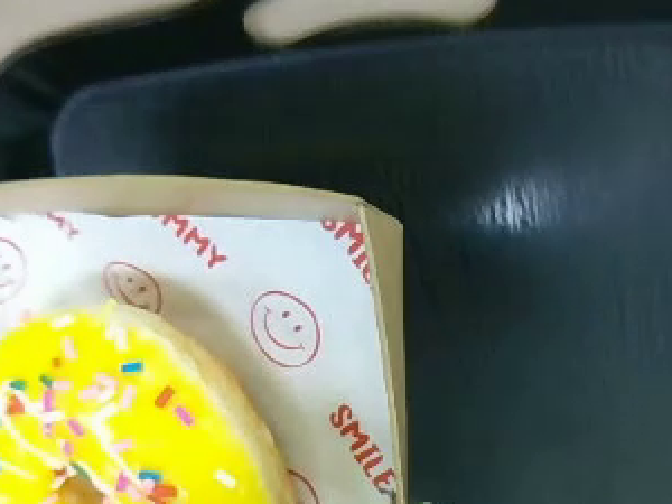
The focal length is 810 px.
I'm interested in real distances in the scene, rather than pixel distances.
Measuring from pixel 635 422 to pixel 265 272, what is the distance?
0.200 metres

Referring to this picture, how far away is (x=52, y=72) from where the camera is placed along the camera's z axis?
27.6cm

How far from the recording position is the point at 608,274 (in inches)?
11.35

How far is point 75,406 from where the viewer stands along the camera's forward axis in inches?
6.51

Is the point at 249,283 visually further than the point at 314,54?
No

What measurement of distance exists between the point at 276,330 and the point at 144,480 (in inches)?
1.67

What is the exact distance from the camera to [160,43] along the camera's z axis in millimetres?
273

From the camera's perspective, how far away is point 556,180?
283mm

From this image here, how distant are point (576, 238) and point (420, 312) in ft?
0.209

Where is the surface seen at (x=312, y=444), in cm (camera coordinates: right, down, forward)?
(-0.5, 3.9, 16.4)

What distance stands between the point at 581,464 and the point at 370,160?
0.476 ft

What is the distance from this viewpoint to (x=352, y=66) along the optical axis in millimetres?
282

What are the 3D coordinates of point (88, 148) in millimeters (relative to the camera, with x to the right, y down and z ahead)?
(-93, -40, 294)

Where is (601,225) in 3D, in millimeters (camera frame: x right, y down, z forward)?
(96, -11, 285)

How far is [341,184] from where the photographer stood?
29.0 centimetres

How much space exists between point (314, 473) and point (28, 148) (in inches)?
7.32

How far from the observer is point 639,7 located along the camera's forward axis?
10.24 inches

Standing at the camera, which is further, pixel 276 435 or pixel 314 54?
pixel 314 54

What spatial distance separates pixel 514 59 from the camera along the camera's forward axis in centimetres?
27.6

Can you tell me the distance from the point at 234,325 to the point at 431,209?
140 millimetres
